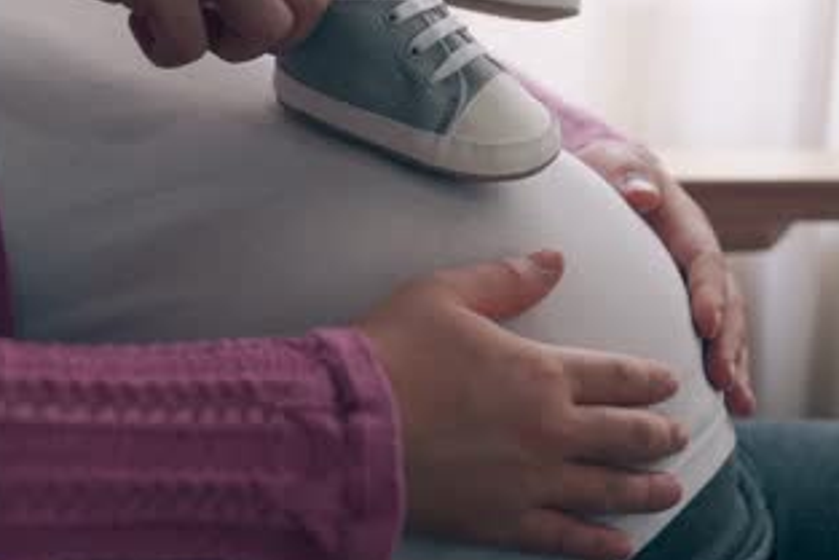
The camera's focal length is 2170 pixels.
(1) Roughly how long would you say the baby shoe sole near (419, 140) is, in mm? Number only.
Solution: 103
(2) Could you tell me the width of the gray baby sneaker near (414, 84), in mm? Number only.
Solution: 58
(3) Give the depth of the white tank top near (253, 210) relative to the camera. Measure in mm. Number only.
Solution: 816
